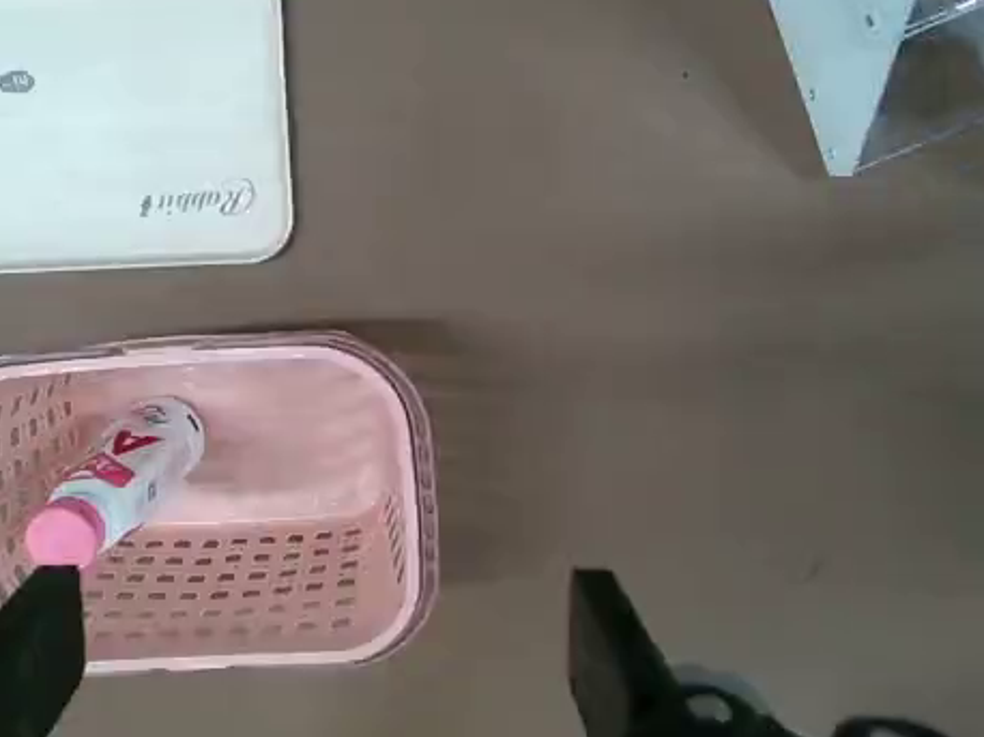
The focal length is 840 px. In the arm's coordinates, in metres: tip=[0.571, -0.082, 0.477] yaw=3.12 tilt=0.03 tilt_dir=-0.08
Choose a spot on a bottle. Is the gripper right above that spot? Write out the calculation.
Bottle: at (149, 450)
Spot straight below the gripper: (391, 298)
Gap right in the image: about -0.156 m
Gap up in the image: about -0.087 m
Image right, in the arm's axes = (cos(yaw), sin(yaw)) = (cos(3.12), sin(3.12)) = (-1.000, 0.022)
Image up, in the arm's axes = (-sin(yaw), cos(yaw)) = (-0.022, -1.000)
Move = gap right * image right + gap up * image up = -0.156 * (-1.000, 0.022) + (-0.087) * (-0.022, -1.000) = (0.158, 0.084) m
New position = tip + move = (0.571, -0.082) + (0.158, 0.084) = (0.729, 0.002) m
Distance to move = sqrt(0.158^2 + 0.084^2) = 0.179 m
Lined up (within 0.02 m)? 0.179 >= 0.02, so no
